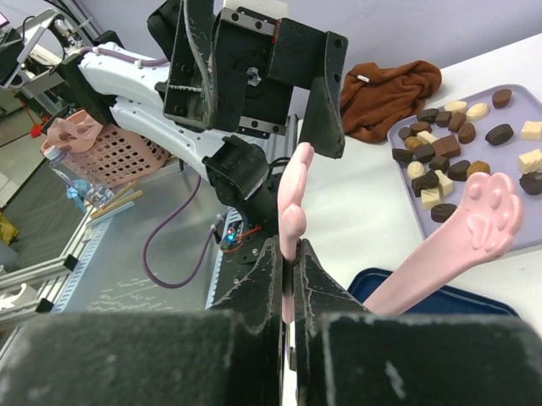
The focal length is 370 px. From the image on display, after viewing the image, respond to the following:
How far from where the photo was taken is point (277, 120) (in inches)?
13.22

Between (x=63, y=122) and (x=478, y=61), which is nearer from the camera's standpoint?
(x=478, y=61)

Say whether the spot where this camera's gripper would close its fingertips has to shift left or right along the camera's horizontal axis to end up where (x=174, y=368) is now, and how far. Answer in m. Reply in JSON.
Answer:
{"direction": "left", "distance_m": 0.016}

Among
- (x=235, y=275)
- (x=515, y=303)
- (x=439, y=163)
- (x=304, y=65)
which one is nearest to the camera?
(x=304, y=65)

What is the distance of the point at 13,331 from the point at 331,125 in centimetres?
80.3

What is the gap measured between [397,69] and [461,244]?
60.3 cm

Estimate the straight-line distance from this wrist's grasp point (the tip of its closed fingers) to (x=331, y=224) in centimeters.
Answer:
41.3

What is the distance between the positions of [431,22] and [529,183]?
41.7 cm

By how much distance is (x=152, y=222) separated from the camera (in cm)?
79.0

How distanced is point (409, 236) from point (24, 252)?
3.198 meters

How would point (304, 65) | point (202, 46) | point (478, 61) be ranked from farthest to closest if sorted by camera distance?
point (478, 61)
point (304, 65)
point (202, 46)

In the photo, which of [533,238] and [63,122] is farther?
[63,122]

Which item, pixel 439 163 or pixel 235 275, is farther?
pixel 235 275

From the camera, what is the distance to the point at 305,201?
2.026ft

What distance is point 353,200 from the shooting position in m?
0.565

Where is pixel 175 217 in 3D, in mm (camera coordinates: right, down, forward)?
(-194, 30, 764)

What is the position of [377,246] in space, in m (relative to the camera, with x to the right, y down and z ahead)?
(0.144, 0.059, 0.486)

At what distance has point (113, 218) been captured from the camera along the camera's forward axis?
88.2cm

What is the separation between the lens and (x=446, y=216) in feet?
1.479

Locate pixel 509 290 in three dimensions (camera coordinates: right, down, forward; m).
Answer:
(0.251, 0.092, 0.368)

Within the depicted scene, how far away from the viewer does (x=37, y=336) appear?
0.034m

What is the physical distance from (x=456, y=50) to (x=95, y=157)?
2.769 feet

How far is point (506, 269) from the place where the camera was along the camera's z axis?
1.260 ft

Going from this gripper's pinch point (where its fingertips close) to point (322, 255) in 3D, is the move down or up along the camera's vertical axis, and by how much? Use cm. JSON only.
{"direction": "down", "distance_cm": 5.8}

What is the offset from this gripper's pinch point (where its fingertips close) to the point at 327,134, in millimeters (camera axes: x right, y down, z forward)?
(35, -68, 123)

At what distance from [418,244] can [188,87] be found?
0.344 metres

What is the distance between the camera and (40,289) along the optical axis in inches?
31.71
